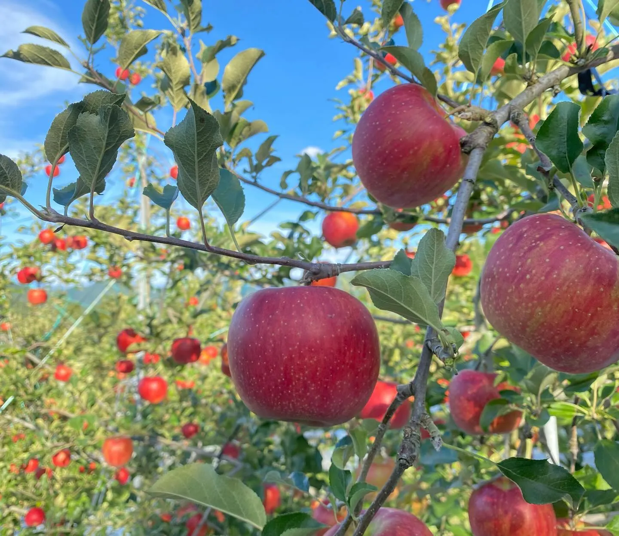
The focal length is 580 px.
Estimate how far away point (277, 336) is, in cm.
33.6
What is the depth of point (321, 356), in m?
0.333
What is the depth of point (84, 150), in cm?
27.3
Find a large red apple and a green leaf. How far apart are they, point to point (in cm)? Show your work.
Large red apple: at (303, 354), depth ≈ 33.5 cm
Green leaf: at (211, 492), depth ≈ 35.1 cm
Offset in the image plane ≈ 10.1 cm
Depth offset = 35.1 − 33.5 = 1.6 cm
Distance = √(offset in the image plane² + depth offset²) = √(10.1² + 1.6²) = 10.2 cm
